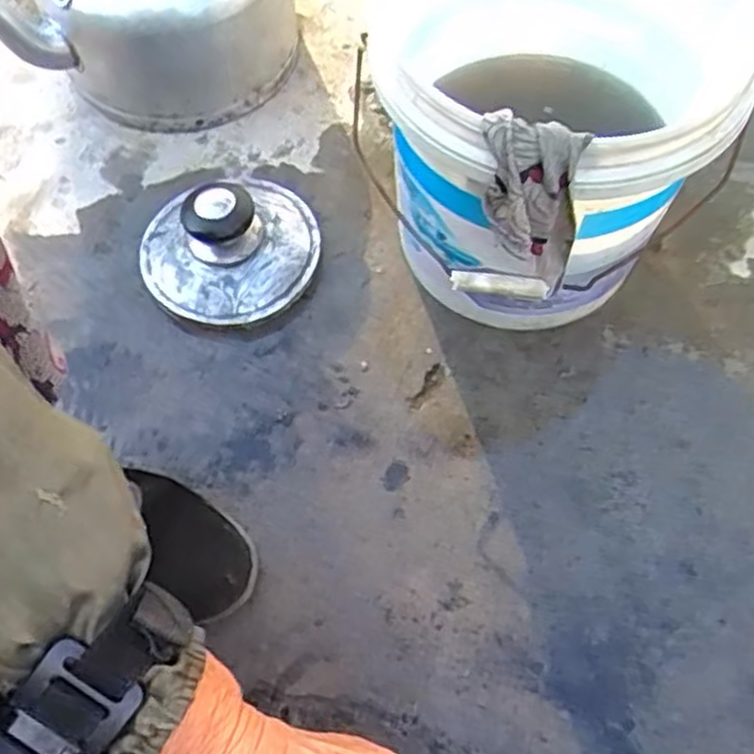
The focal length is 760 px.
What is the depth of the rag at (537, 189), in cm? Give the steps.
Edge pixels: (586, 132), (550, 291)
Real size ~ 8.9 cm
Apparent size = sqrt((586 - 550)**2 + (291 - 132)**2) = 163 px
Distance = focal length * real size / apparent size = 760 * 8.9 / 163 = 41.5 cm
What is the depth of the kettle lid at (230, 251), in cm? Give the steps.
Edge pixels: (138, 251), (321, 251)
Real size ~ 13.8 cm
Apparent size = 321 - 138 = 183 px
Distance = focal length * real size / apparent size = 760 * 13.8 / 183 = 57.3 cm
